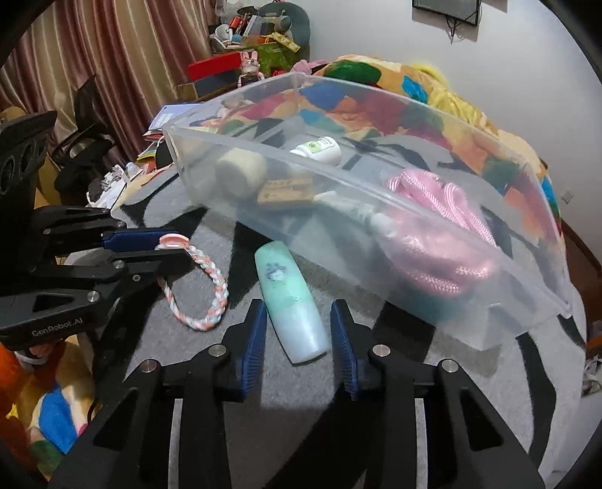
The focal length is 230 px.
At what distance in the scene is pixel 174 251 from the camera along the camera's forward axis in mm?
131

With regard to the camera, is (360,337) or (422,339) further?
(422,339)

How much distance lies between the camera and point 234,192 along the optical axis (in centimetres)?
13.1

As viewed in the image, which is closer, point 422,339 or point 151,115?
point 422,339

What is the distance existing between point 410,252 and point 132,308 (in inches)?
6.62

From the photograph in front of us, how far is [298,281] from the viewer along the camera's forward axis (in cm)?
12.2

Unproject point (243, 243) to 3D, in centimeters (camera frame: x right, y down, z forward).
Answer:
(-3.6, -0.4, 15.7)

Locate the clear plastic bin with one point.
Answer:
[263, 154]

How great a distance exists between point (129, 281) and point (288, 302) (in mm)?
91

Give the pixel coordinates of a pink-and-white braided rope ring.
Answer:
(211,320)

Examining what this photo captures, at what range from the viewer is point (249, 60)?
2.683 feet

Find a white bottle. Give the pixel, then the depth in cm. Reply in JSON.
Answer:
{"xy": [320, 149], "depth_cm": 17.1}

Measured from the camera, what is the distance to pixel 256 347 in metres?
0.089

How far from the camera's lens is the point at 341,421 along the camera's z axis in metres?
0.090

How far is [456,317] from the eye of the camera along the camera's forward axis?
0.307 ft

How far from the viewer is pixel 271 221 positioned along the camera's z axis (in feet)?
0.442

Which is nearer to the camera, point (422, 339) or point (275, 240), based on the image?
point (422, 339)

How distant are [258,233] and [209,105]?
10.5cm

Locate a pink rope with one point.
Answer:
[444,233]

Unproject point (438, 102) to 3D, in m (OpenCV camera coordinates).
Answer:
(0.433, -0.450, 0.503)

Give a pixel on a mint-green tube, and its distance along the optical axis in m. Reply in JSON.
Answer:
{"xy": [285, 285], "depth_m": 0.119}

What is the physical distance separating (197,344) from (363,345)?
0.297 ft
